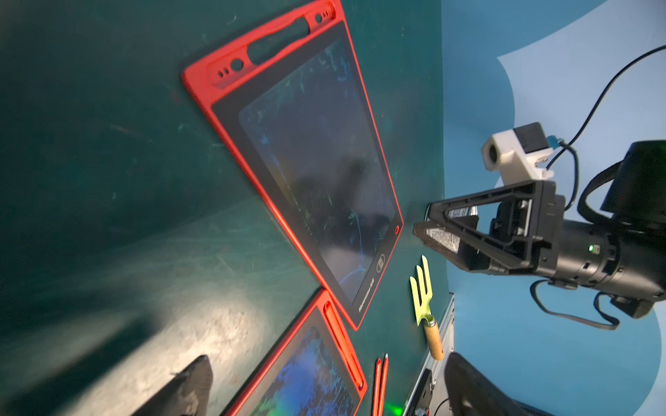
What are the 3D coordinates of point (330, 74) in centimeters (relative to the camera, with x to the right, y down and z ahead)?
(0.1, -10.3, 17.1)

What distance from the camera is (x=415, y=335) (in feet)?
1.203

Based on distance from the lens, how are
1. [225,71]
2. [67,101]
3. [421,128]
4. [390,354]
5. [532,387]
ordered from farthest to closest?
1. [532,387]
2. [421,128]
3. [390,354]
4. [225,71]
5. [67,101]

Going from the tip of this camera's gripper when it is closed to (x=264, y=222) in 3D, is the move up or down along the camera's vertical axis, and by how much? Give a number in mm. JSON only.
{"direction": "up", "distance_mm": 51}

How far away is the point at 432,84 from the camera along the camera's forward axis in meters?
0.349

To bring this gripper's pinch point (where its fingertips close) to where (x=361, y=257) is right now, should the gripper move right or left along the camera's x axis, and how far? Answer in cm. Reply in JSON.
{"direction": "right", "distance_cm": 3.1}

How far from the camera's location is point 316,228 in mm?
173

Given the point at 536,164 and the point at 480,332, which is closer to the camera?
the point at 536,164

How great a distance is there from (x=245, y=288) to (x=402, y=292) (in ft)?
0.791

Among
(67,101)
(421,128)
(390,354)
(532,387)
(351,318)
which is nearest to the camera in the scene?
(67,101)

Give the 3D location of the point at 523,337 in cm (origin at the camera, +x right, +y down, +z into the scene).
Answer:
(43.7, 23.8, 52.0)

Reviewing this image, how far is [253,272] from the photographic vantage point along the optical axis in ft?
0.445

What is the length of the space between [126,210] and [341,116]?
15.0 centimetres

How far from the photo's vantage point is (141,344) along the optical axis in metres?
0.096

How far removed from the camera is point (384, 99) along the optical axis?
0.239m

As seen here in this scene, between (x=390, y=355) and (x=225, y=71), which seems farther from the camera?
(x=390, y=355)

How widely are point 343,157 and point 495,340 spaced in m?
0.617

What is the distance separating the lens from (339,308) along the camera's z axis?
0.669ft

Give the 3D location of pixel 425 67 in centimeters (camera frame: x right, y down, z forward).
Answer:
(13.4, -20.3, 32.2)

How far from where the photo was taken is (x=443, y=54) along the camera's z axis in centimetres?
38.6

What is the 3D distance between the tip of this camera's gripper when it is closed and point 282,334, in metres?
0.072

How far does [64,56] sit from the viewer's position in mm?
75

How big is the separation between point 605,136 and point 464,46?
240 mm

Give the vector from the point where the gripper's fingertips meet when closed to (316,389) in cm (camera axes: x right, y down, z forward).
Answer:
(-1.0, 7.4, 9.2)

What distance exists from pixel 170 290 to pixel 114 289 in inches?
0.75

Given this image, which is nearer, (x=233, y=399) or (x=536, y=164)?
(x=233, y=399)

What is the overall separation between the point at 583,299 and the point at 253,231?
0.614m
